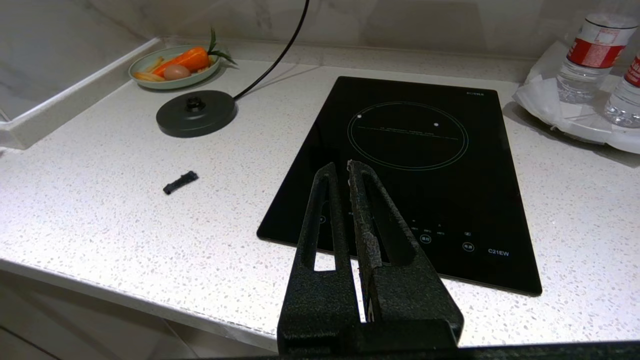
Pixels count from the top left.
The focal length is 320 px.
The depth of pixel [86, 51] is 24.8 in.
From the viewpoint of this photo, pixel [111, 148] is 21.1 in away.
The estimated depth of pixel [452, 262] from the camera is 13.7 in.
